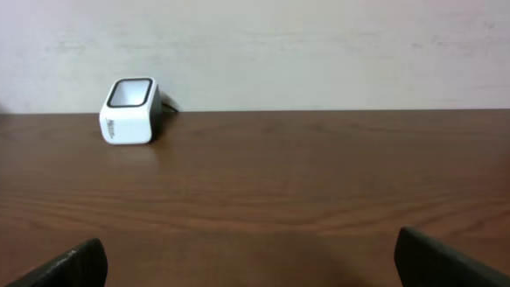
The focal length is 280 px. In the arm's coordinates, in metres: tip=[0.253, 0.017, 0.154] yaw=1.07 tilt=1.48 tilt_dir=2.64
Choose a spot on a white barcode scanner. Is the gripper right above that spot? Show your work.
White barcode scanner: at (130, 110)
Where the gripper would land: below the picture
Offset right in the picture: about -0.196 m
Offset up in the picture: about 0.386 m
Picture right, in the arm's axes = (cos(yaw), sin(yaw)) = (cos(1.07), sin(1.07)) = (0.480, 0.877)
Picture up, in the arm's axes = (-sin(yaw), cos(yaw)) = (-0.877, 0.480)
Move = offset right * picture right + offset up * picture up = -0.196 * (0.480, 0.877) + 0.386 * (-0.877, 0.480) = (-0.433, 0.013) m
New position = tip + move = (0.253, 0.017) + (-0.433, 0.013) = (-0.180, 0.030) m
Distance to move = sqrt((-0.433)^2 + 0.013^2) = 0.433 m
Lined up (within 0.02 m)? 0.433 >= 0.02, so no
